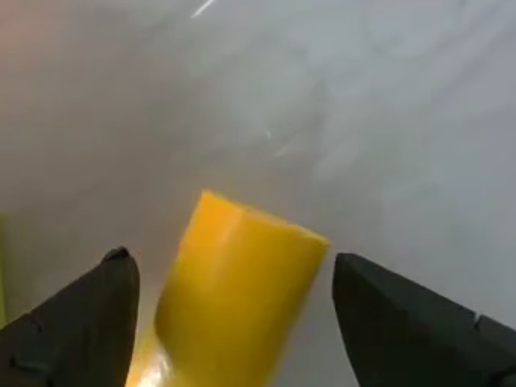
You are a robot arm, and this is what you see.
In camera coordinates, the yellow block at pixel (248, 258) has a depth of 4 in.
